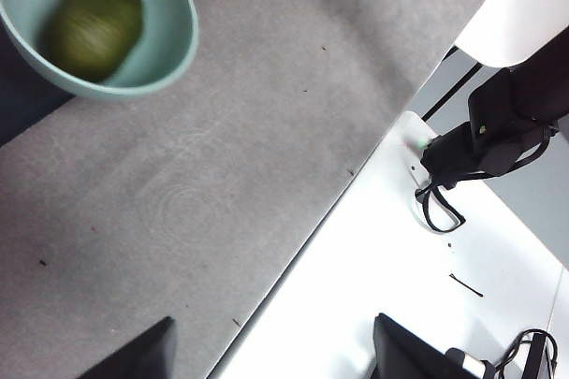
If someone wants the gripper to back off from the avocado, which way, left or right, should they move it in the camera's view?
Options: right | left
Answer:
right
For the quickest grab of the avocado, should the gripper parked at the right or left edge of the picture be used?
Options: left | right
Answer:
left
